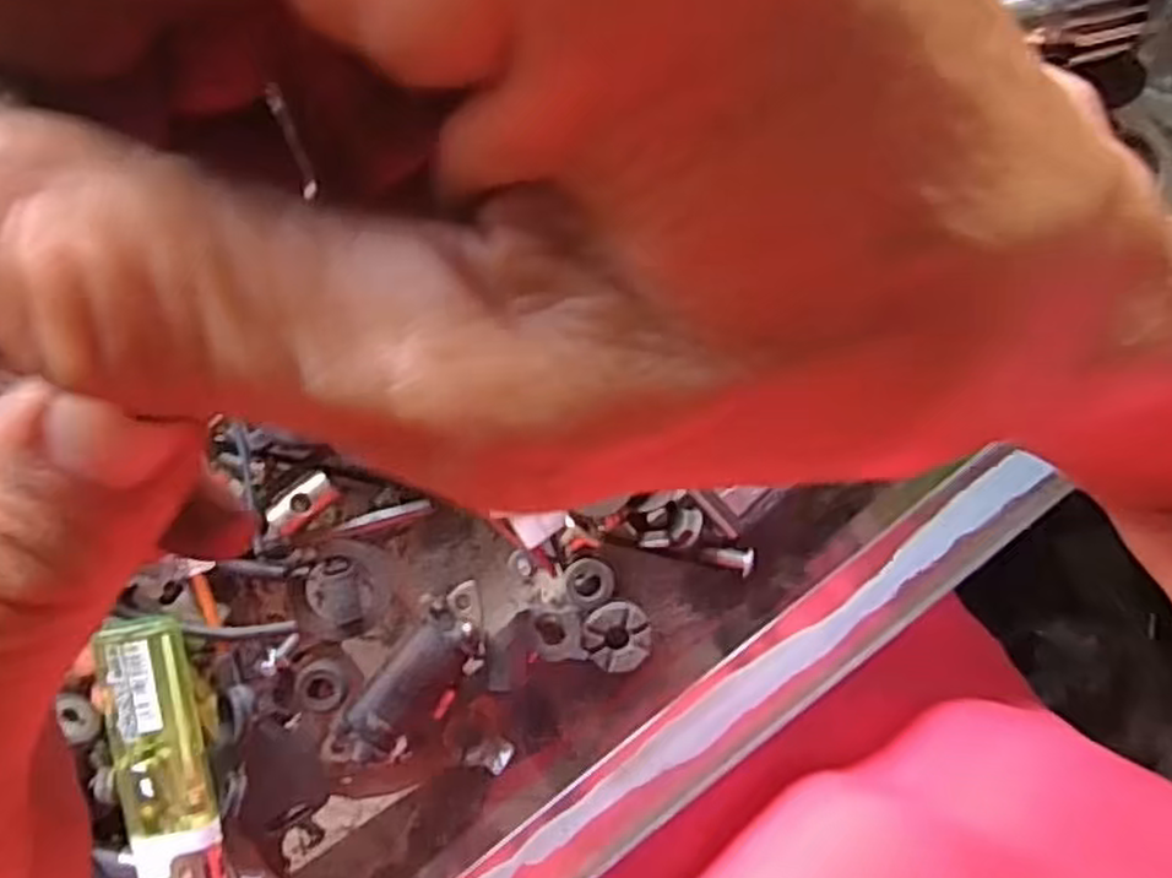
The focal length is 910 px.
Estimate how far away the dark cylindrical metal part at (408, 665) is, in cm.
28.1
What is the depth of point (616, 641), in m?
0.285
